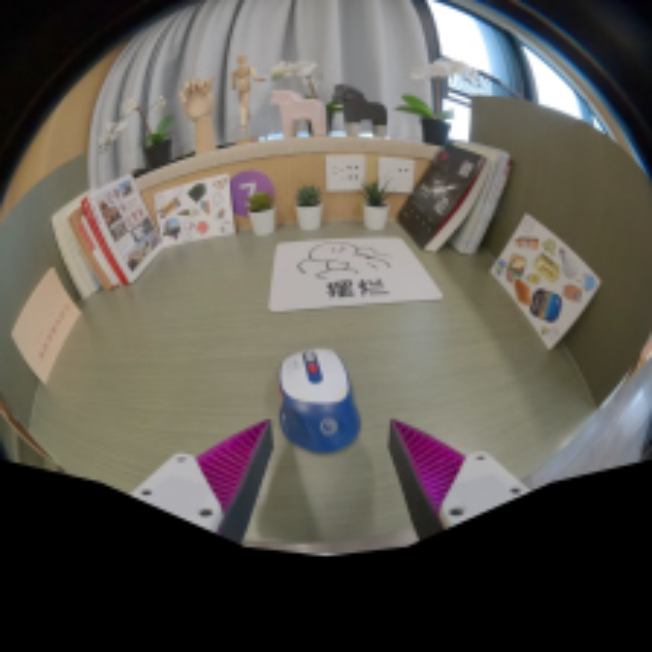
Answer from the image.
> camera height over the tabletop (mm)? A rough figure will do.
around 227mm
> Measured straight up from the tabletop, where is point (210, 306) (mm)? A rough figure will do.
around 0mm
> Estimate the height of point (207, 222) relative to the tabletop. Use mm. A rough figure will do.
around 38mm
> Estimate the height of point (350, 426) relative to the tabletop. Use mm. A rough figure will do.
around 19mm
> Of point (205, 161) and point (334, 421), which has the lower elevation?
point (334, 421)
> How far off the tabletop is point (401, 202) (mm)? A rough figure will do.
around 47mm
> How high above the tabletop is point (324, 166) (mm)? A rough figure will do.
around 135mm
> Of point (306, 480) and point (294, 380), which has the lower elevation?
point (306, 480)
